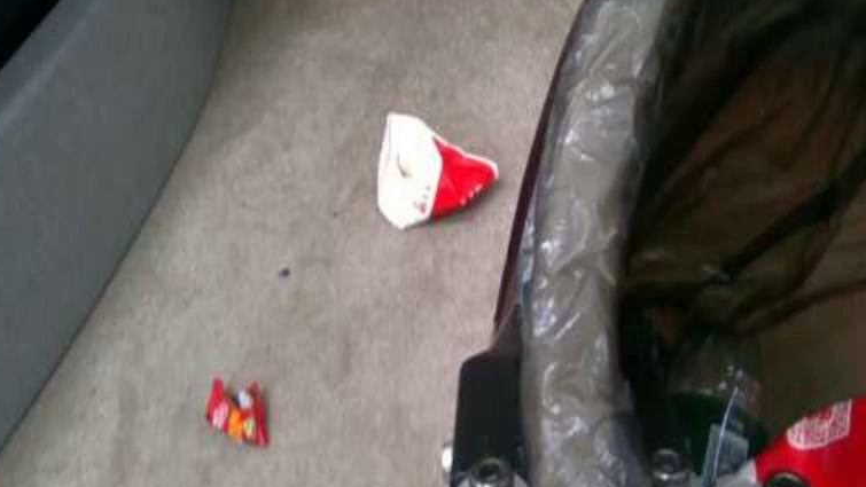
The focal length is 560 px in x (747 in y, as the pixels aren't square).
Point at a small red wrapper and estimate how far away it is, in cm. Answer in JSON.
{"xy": [239, 414], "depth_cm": 59.9}
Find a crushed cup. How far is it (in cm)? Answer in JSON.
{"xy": [424, 186], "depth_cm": 69.0}
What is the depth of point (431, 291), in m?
0.66
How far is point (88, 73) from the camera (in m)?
0.63
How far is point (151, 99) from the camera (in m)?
0.72
